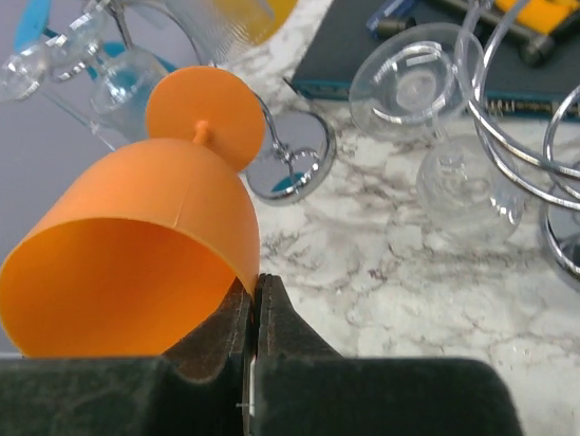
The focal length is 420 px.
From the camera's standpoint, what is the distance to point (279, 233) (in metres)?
0.577

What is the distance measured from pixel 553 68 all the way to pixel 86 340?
0.454 m

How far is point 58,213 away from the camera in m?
0.113

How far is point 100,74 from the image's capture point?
0.326 meters

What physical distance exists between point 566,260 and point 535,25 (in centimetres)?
22.9

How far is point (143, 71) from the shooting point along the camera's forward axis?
12.84 inches

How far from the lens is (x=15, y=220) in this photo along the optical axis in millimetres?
694

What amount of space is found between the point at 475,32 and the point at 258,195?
34.1cm

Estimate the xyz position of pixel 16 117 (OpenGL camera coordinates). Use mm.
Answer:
(-451, 165, -669)

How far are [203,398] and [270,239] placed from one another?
0.532 m

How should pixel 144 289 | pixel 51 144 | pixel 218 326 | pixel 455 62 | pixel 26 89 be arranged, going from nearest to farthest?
pixel 218 326 → pixel 144 289 → pixel 455 62 → pixel 26 89 → pixel 51 144

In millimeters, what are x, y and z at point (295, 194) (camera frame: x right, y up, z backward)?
(7, 32, -575)

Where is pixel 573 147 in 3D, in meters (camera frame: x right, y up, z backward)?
(0.275, 0.068, -0.407)

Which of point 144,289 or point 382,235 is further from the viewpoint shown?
point 382,235

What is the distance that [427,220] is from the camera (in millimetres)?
462

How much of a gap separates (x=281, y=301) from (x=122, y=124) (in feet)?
0.941

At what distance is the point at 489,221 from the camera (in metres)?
0.299

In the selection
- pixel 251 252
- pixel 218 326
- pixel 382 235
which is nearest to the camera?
pixel 218 326

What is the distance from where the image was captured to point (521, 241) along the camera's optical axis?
1.315ft

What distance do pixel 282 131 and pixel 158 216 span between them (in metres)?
0.544

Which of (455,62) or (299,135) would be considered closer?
(455,62)

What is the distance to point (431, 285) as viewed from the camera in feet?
1.420

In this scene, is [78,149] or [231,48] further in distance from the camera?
[78,149]
